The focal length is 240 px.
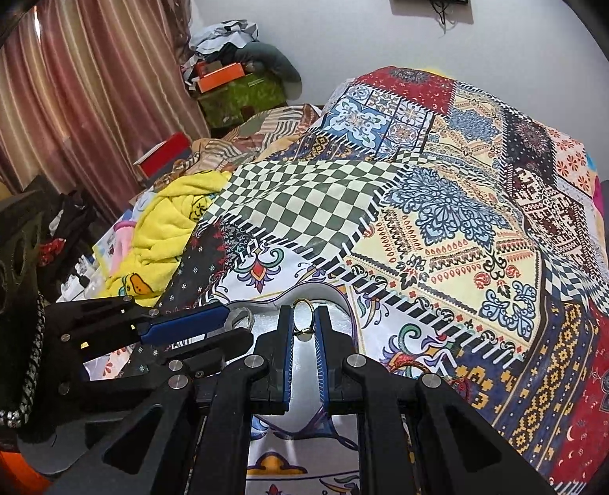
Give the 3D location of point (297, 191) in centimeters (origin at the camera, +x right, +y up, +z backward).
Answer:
(-0.7, 5.6, -24.0)

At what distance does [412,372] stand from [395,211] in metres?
0.134

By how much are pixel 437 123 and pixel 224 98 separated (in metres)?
1.312

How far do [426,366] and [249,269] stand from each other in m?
0.167

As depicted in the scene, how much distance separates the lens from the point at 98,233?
4.103ft

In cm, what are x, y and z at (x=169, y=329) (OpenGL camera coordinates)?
(-7.7, -4.6, -11.8)

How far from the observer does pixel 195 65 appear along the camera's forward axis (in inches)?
46.61

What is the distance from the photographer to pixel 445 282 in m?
0.156

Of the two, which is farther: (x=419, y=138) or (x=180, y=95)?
(x=180, y=95)

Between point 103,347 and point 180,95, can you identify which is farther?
point 180,95

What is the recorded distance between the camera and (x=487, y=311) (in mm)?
133

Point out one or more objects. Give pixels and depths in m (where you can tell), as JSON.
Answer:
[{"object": "patchwork bedspread", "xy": [444, 214], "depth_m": 0.187}, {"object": "gold ring", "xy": [302, 317]}]

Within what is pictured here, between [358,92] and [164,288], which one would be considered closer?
[164,288]

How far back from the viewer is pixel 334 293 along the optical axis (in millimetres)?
159

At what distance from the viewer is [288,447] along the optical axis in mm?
120

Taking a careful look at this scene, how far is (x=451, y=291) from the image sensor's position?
0.151m

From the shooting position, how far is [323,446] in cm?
11.9

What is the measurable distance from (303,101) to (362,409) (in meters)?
1.821
